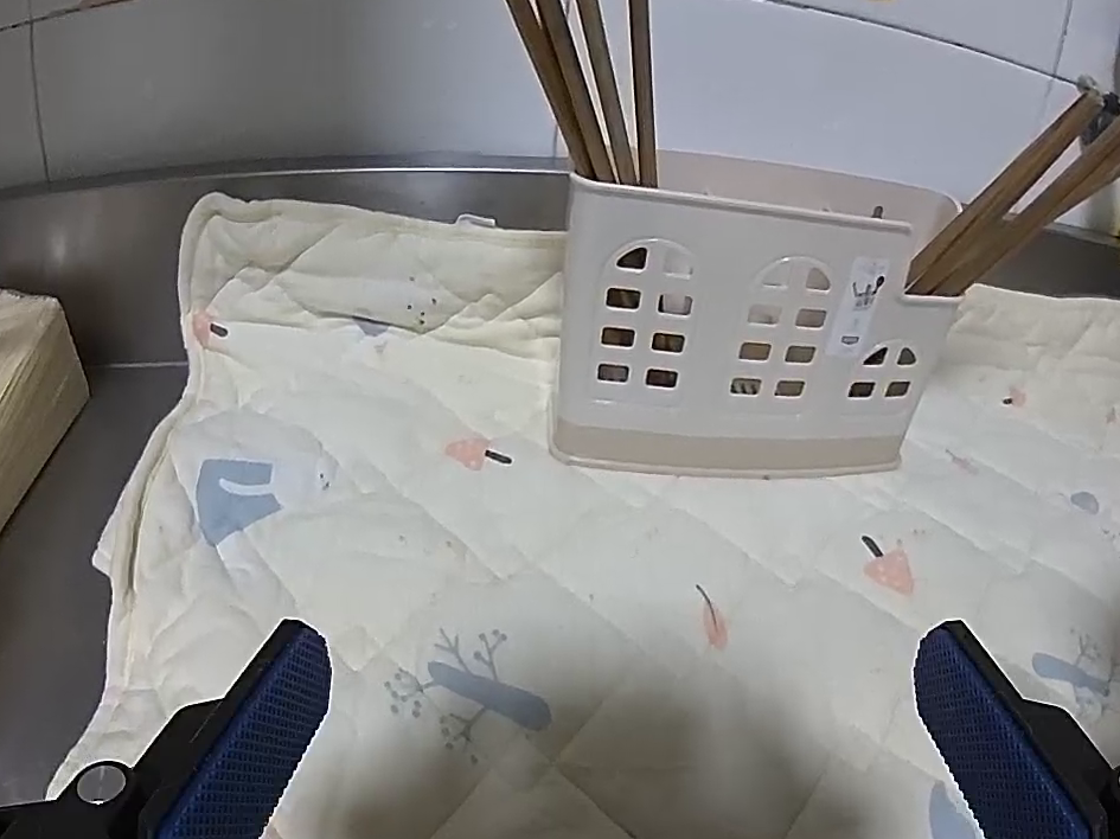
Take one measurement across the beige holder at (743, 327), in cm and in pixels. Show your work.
True size ≈ 15.5 cm
Edges: (745, 474), (770, 163)
Apparent size = √((770 − 745)² + (474 − 163)²) = 312 px
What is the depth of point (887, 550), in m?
0.329
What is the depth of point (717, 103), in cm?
39.3
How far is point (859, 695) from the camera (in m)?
0.261
